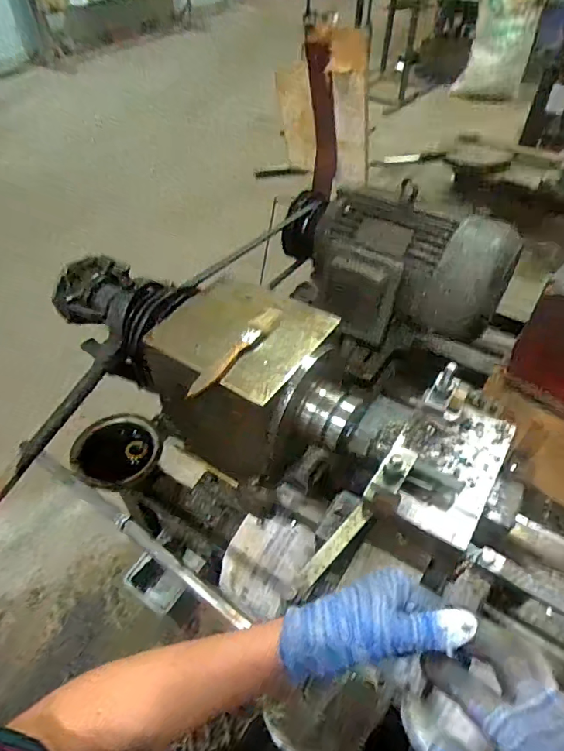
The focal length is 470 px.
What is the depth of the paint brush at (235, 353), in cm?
51.1
